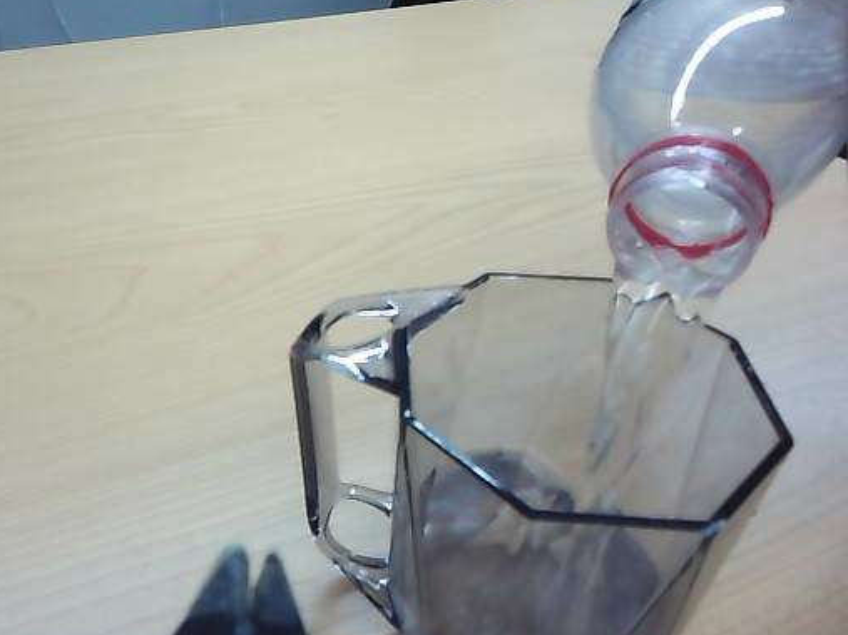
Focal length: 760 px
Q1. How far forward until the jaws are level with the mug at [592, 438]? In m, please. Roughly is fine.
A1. About 0.10 meters, forward only.

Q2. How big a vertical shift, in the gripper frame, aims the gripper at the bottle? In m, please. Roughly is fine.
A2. The bottle is 0.03 meters up.

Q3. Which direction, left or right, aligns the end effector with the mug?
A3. Should be right.

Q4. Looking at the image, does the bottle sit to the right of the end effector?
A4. yes

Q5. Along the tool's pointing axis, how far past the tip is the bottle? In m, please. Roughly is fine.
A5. 0.11 meters from the fingertips.

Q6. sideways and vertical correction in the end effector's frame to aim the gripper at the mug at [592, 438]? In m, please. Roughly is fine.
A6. It's 0.08 meters right and 0.06 meters down in the gripper's frame.

